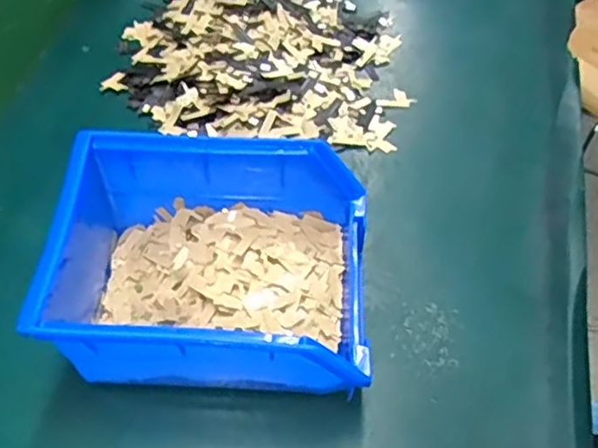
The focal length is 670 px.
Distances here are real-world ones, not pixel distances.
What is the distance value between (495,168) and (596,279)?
2.893ft

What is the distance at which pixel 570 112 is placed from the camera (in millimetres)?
430

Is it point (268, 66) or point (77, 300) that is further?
point (268, 66)

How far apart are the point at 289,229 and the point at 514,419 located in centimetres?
14.0

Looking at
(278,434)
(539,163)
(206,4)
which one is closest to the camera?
(278,434)

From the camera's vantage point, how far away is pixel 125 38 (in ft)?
1.542

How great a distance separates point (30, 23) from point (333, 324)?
0.336 m

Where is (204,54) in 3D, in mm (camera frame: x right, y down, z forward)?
(-64, -116, 456)

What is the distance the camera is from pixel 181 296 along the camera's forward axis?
32.5cm

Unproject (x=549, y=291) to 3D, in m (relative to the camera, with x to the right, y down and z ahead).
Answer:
(0.132, 0.036, 0.356)

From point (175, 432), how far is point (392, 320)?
120 mm

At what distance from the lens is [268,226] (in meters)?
0.340

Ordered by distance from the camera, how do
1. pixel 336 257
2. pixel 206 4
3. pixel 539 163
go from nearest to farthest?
1. pixel 336 257
2. pixel 539 163
3. pixel 206 4

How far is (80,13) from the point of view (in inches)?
19.48

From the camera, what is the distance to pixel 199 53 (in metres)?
0.455

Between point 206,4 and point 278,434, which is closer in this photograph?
point 278,434

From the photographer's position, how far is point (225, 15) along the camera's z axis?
47.7cm

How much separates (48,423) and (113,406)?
2.9cm

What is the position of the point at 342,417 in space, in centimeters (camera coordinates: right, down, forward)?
(2.0, 9.0, 31.1)

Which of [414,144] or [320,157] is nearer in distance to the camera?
[320,157]

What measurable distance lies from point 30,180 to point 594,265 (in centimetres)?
106.3

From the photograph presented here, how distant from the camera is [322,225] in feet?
1.150

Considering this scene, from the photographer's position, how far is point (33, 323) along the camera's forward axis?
256 millimetres
